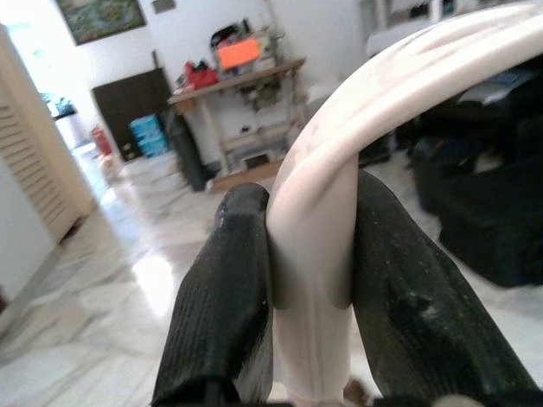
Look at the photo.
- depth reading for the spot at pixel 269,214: 7.4 cm
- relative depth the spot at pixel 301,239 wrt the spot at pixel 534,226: -84.0 cm
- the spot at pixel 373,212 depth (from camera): 7.3 cm
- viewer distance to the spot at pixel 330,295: 8.0 cm
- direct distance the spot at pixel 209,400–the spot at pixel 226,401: 0.4 cm
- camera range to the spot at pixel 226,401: 7.9 cm
